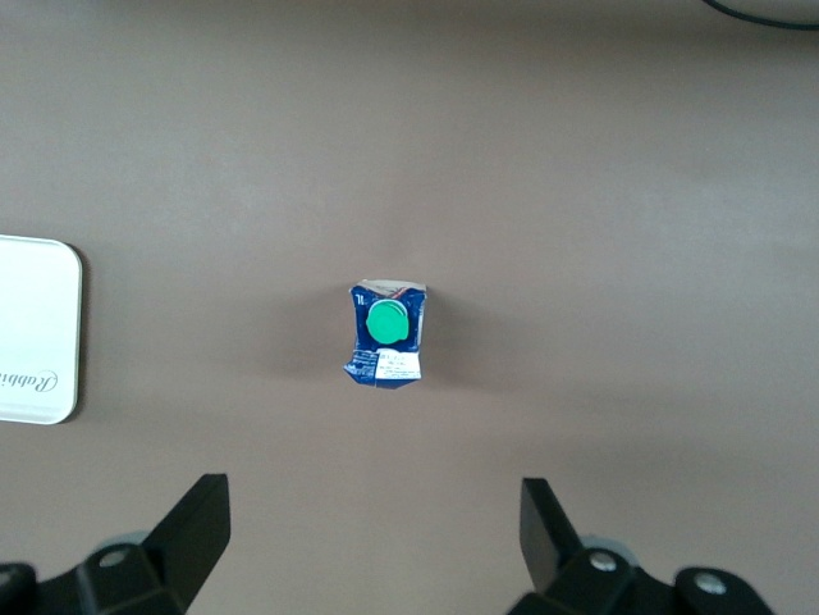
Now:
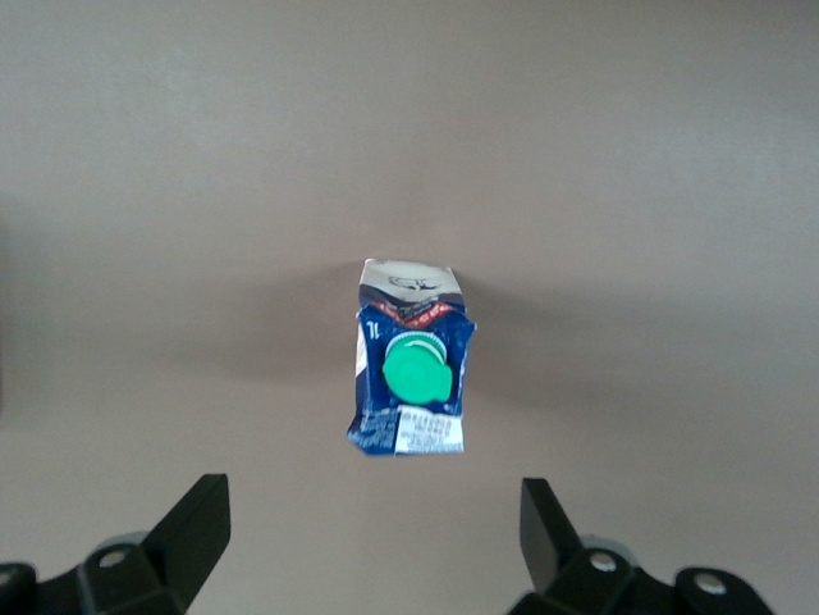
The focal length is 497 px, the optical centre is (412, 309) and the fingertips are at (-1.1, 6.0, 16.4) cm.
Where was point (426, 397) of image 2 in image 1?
[393, 339]
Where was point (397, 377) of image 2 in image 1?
[374, 326]
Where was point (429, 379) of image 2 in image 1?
[394, 326]
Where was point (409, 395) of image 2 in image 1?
[382, 338]
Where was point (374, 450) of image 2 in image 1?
[361, 378]
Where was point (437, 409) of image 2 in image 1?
[402, 349]
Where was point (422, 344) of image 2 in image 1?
[391, 305]
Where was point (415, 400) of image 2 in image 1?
[386, 341]
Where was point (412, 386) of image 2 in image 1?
[384, 331]
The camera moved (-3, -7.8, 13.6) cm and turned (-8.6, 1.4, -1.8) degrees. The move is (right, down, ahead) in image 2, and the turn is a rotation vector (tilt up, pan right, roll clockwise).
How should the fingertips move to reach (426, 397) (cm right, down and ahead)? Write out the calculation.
Same point in image 1: (393, 339)
Lens distortion: small
With the camera's turn undone = (393, 339) rotated by (8.6, -1.4, 1.8) degrees = (381, 263)
Disparity in y = 263 − 397 = -134 px
Pixels from centre = 263 − 309 = -46 px
Depth = (focal length × move down − pixels from centre × move ahead) ÷ disparity = (497 × (-7.8) − (-46) × 13.6) ÷ (-134) = (-3876.6 − (-625.6)) ÷ (-134) = -3251 ÷ (-134) = 24.3 cm
Right of the camera = (x − centre x) × depth ÷ focal length = (426 − 412) × 24.3 ÷ 497 = 0.7 cm
Down from the camera = (y − centre y) × depth ÷ focal length = (397 − 309) × 24.3 ÷ 497 = 4.3 cm
Offset = (right, down, depth) − fingertips = (0.7, 4.3, 24.3) − (-1.1, 6.0, 16.4) = (1.8, -1.7, 7.9) cm
Would closing now pinch that exact spot? no
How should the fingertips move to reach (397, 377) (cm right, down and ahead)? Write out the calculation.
Same point in image 1: (374, 326)
Lens distortion: small
With the camera's turn undone = (374, 326) rotated by (8.6, -1.4, 1.8) degrees = (362, 250)
Disparity in y = 250 − 377 = -127 px
Pixels from centre = 250 − 309 = -59 px
Depth = (focal length × move down − pixels from centre × move ahead) ÷ disparity = (497 × (-7.8) − (-59) × 13.6) ÷ (-127) = (-3876.6 − (-802.4)) ÷ (-127) = -3074.2 ÷ (-127) = 24.2 cm
Right of the camera = (x − centre x) × depth ÷ focal length = (397 − 412) × 24.2 ÷ 497 = -0.7 cm
Down from the camera = (y − centre y) × depth ÷ focal length = (377 − 309) × 24.2 ÷ 497 = 3.3 cm
Offset = (right, down, depth) − fingertips = (-0.7, 3.3, 24.2) − (-1.1, 6.0, 16.4) = (0.4, -2.7, 7.8) cm
Would closing now pinch that exact spot? no
